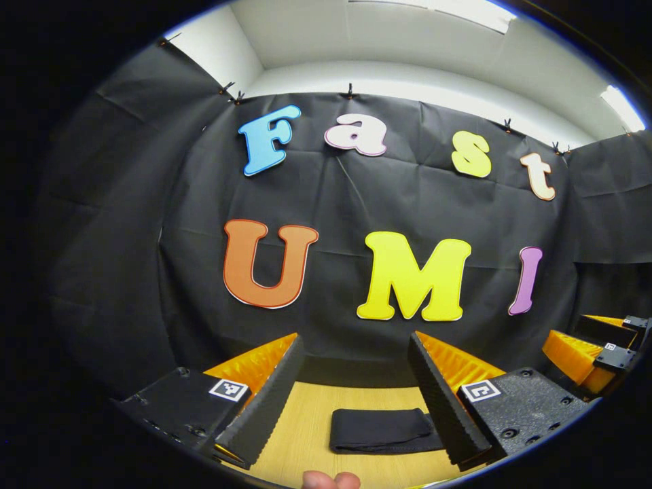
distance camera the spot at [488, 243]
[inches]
About 21.5 inches.
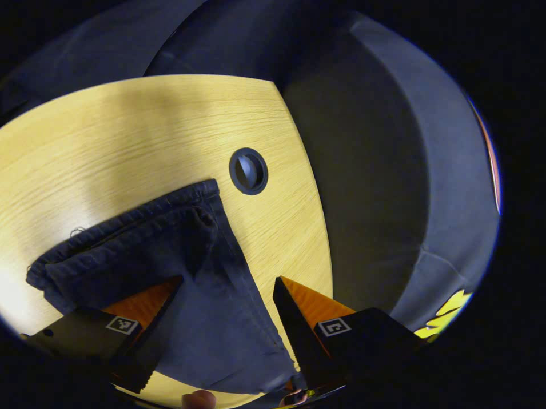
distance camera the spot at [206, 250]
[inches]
About 5.5 inches.
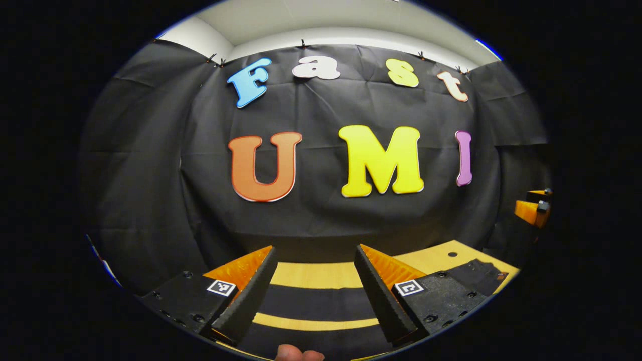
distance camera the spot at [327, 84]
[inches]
About 21.4 inches.
